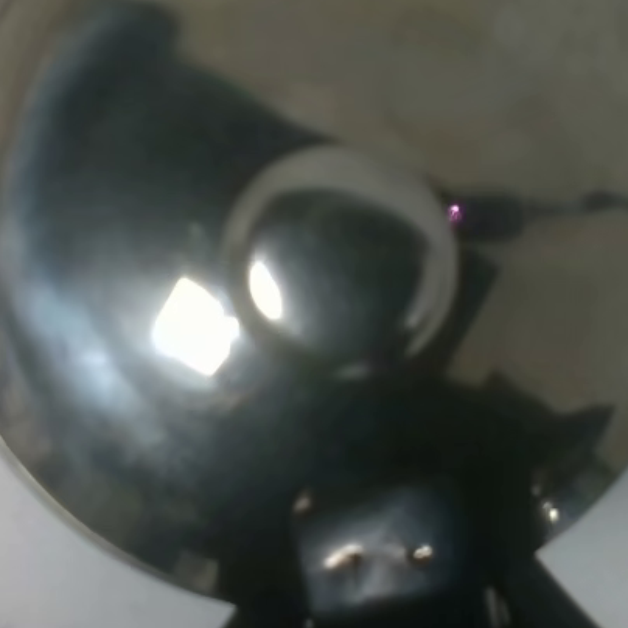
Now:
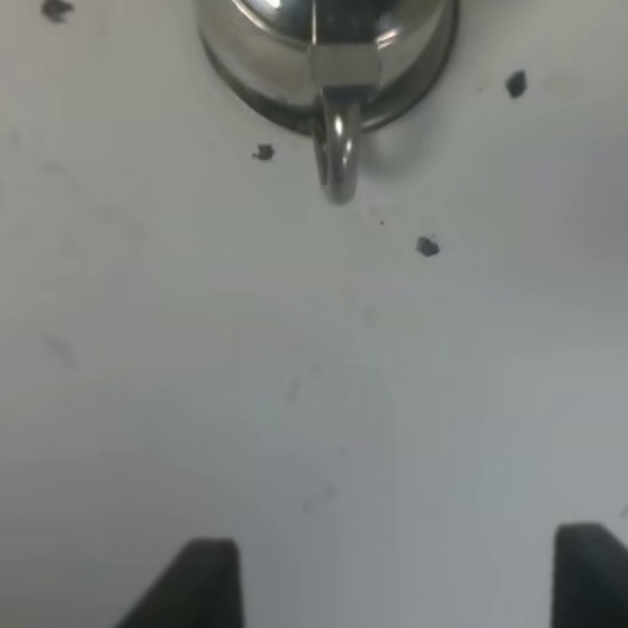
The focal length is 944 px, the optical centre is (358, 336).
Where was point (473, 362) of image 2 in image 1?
out of view
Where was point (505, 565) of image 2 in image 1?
out of view
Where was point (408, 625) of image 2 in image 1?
out of view
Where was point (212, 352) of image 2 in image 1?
out of view
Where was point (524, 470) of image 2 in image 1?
out of view
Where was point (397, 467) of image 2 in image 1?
out of view
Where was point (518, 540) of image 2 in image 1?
out of view
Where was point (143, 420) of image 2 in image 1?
out of view
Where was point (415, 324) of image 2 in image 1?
out of view
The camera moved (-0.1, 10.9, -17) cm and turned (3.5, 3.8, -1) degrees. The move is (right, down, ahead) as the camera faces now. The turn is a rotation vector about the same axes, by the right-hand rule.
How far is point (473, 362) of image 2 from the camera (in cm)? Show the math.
In image 1: out of view, so can't triangulate
Estimated depth ~ 36.1 cm
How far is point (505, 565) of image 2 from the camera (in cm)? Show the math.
In image 1: out of view, so can't triangulate
Estimated depth ~ 36.6 cm
